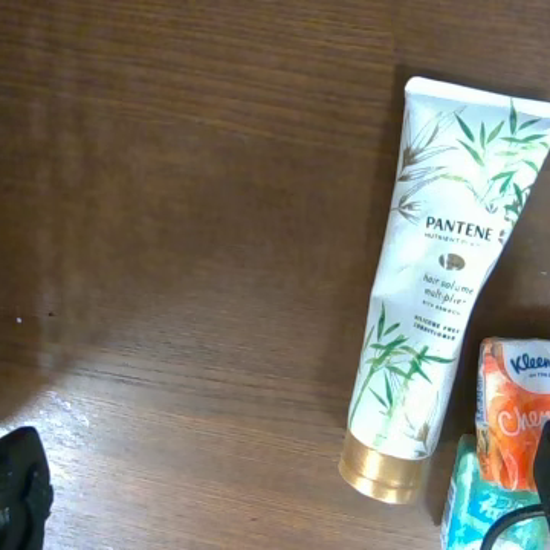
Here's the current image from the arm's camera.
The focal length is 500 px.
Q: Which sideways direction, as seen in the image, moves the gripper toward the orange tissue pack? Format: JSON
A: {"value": "right"}
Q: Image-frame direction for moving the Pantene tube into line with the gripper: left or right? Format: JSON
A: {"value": "left"}
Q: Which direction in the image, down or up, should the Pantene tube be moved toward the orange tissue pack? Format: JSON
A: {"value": "down"}
